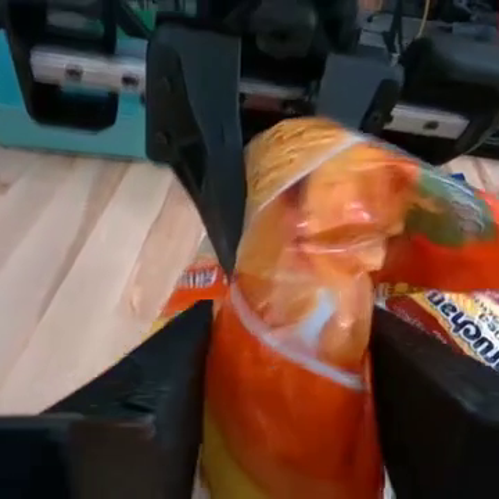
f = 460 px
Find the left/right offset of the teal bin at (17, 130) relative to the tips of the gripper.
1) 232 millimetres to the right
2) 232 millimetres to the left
2
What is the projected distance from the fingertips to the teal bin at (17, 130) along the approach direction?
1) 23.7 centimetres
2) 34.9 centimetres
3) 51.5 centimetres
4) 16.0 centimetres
2
